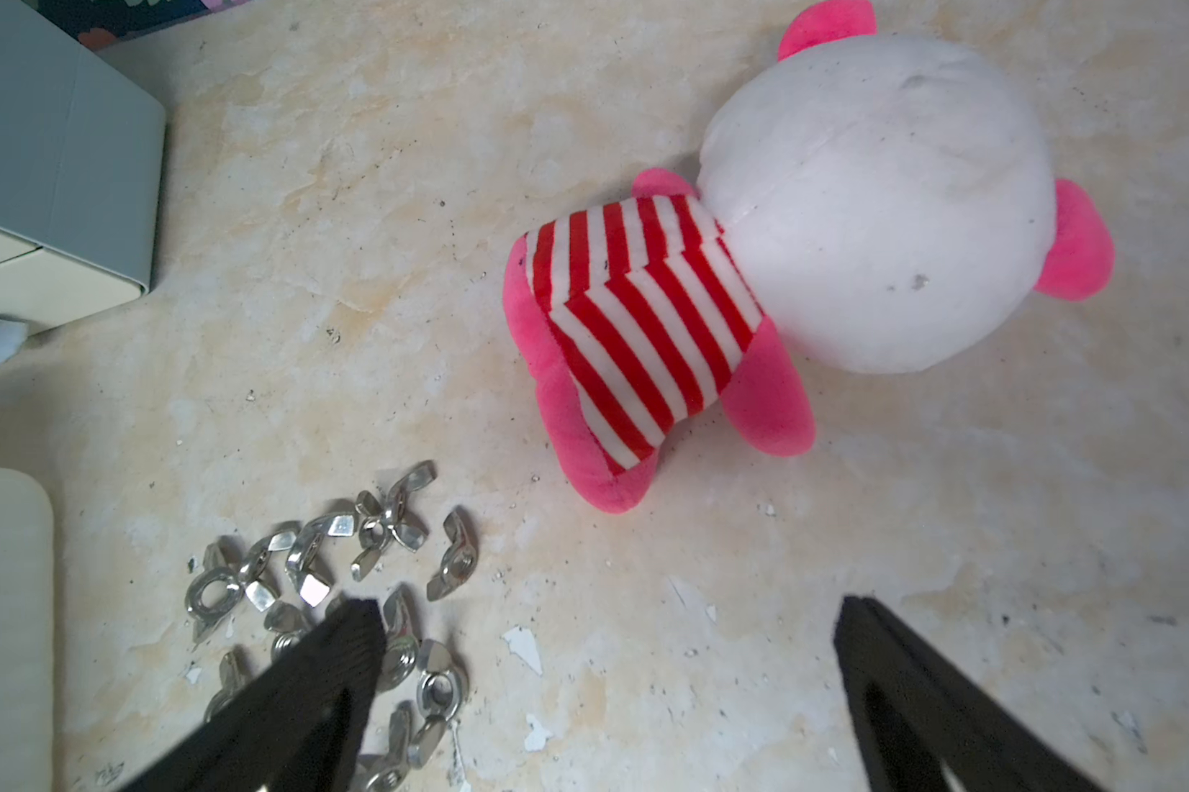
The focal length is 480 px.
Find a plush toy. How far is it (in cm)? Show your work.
Position in the image: (878, 218)
Opposite edges: (535, 378), (1030, 108)
Apparent size = √((1030 − 535)² + (378 − 108)²) = 564 px
Physical size ≈ 16.6 cm
Depth = focal length × physical size / apparent size = 480 × 16.6 / 564 = 14.1 cm
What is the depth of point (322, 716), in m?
0.087
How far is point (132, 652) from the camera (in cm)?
23.4
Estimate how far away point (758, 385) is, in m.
0.162
